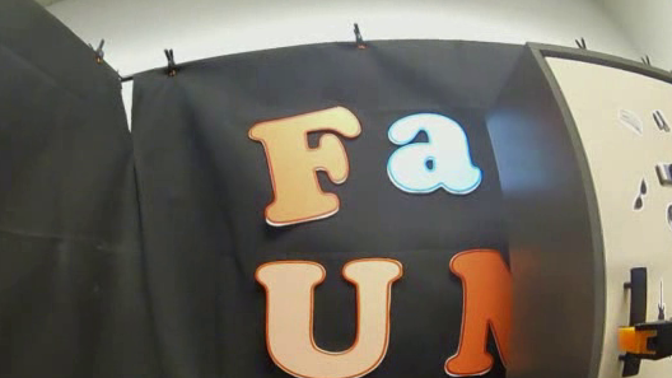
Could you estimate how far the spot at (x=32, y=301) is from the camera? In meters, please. 0.466
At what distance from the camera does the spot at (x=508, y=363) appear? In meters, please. 0.745
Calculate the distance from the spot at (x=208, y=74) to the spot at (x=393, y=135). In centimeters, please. 57.9
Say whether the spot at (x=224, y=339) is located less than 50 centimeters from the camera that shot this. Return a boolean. false
